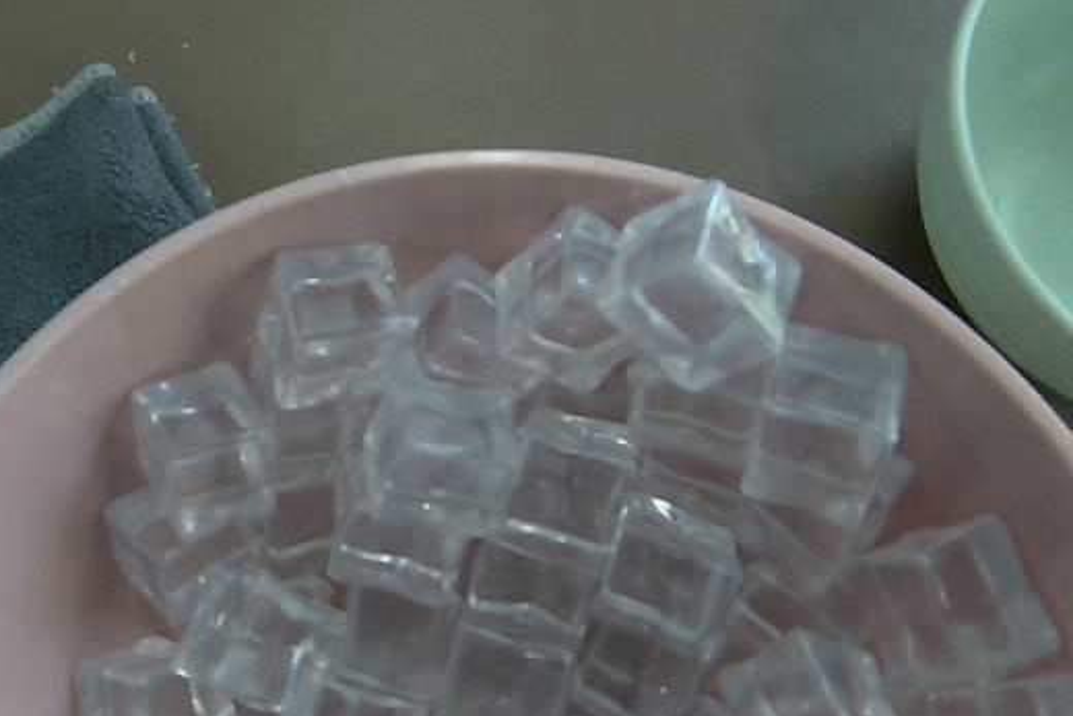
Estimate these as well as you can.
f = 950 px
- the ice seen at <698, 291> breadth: 3.3 centimeters
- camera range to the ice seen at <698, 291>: 16.1 centimeters
